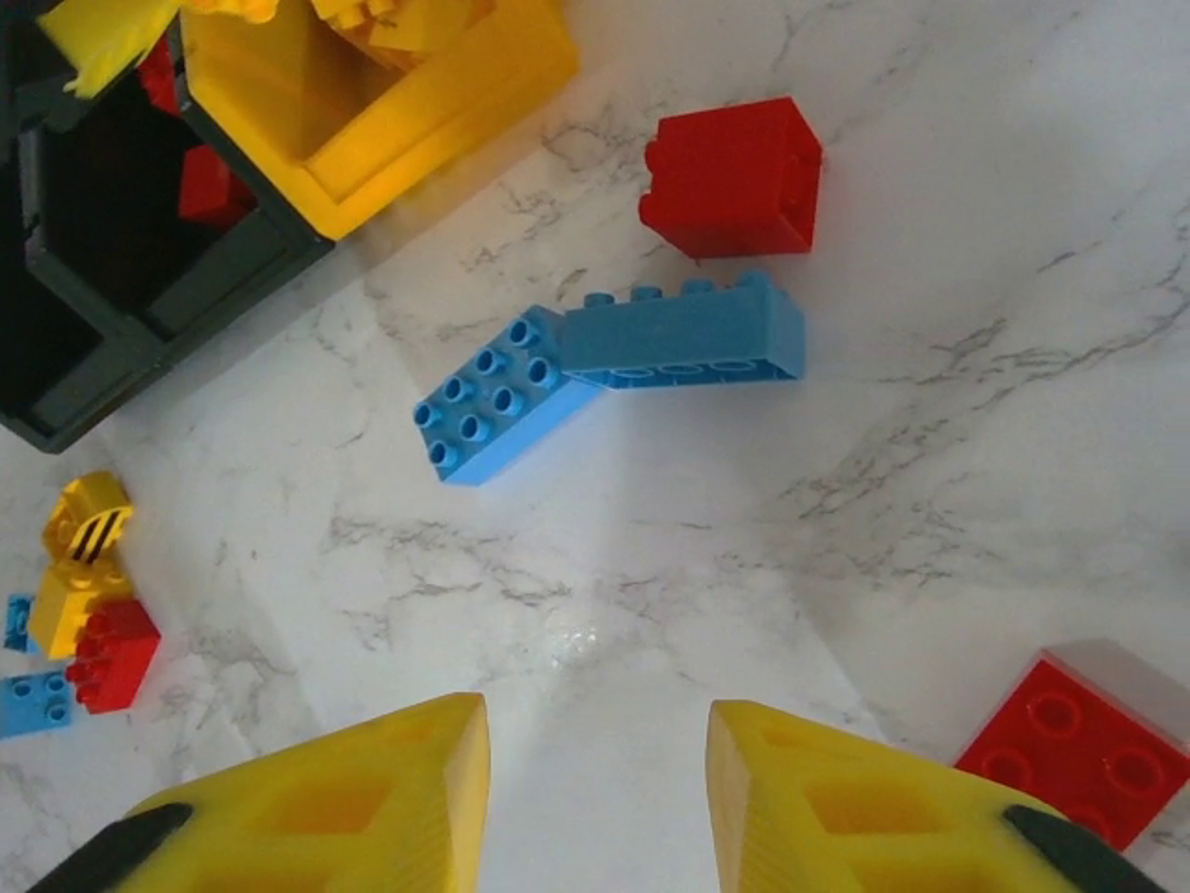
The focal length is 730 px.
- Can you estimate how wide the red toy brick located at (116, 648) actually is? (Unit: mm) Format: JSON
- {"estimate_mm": 37}
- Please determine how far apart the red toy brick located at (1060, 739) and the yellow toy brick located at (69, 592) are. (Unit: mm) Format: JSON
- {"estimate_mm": 424}
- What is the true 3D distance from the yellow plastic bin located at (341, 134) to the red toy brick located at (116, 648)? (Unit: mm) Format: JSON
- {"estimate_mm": 276}
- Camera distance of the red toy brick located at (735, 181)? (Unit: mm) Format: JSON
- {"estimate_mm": 193}
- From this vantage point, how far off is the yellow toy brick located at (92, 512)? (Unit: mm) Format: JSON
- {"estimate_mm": 386}
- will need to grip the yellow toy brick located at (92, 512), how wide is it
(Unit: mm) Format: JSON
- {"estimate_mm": 38}
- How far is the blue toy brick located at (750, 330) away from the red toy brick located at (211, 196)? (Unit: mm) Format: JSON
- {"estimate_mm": 265}
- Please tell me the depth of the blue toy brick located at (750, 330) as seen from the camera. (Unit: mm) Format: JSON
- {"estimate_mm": 187}
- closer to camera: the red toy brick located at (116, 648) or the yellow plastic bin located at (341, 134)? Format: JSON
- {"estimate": "yellow plastic bin"}
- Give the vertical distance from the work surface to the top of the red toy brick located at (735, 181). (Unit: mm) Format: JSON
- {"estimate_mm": 32}
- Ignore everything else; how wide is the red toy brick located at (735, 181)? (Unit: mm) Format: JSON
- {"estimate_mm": 47}
